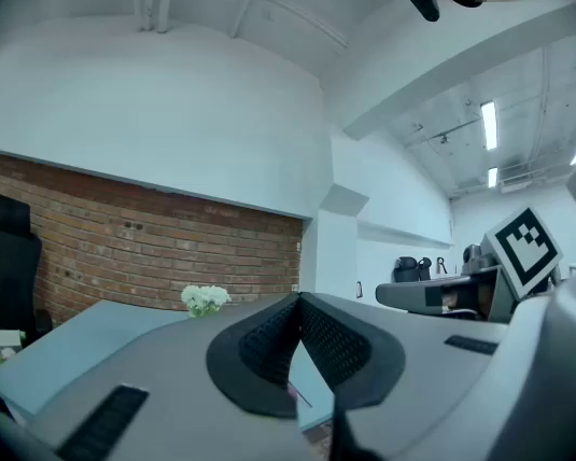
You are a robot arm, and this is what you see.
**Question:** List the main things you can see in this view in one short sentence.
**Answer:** There are white flowers, a light table, a brick wall, a dark chair, ceiling lights and a black-and-white square marker.

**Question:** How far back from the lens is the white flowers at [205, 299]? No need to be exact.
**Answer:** 43 cm.

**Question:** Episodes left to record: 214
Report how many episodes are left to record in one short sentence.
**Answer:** There are 214 episodes left to record.

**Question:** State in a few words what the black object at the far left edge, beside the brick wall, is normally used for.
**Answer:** Sitting on

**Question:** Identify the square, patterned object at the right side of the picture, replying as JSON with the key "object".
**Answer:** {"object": "black-and-white fiducial marker"}

